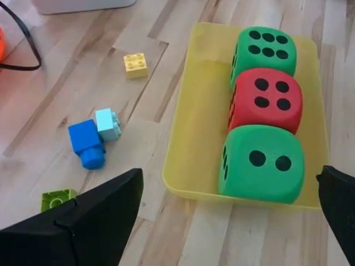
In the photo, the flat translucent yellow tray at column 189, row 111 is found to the left of the gripper.
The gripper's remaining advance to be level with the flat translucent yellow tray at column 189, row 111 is 0.257 meters.
